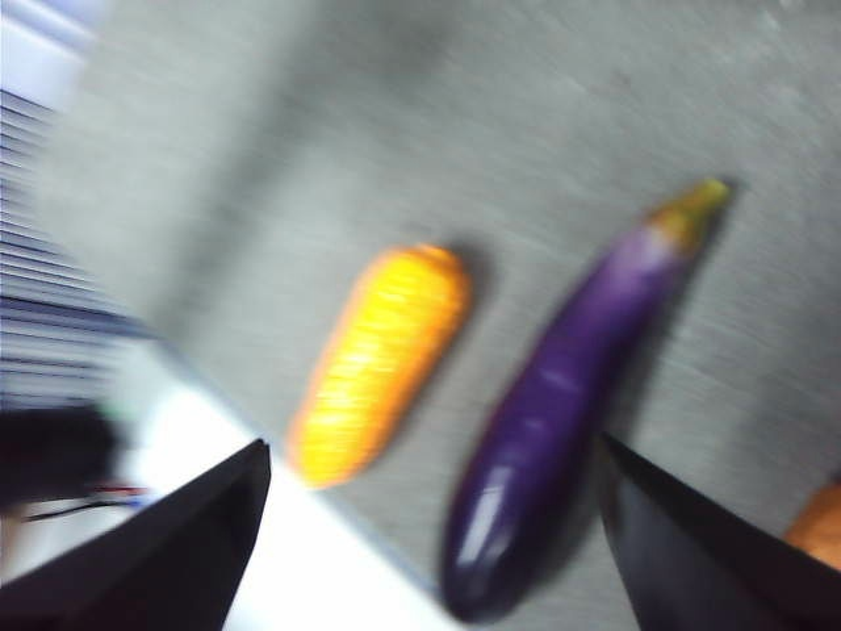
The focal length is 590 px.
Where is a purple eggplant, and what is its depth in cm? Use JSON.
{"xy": [521, 476], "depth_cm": 22.6}
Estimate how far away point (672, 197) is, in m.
0.250
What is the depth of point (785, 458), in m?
0.213
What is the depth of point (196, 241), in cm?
42.0
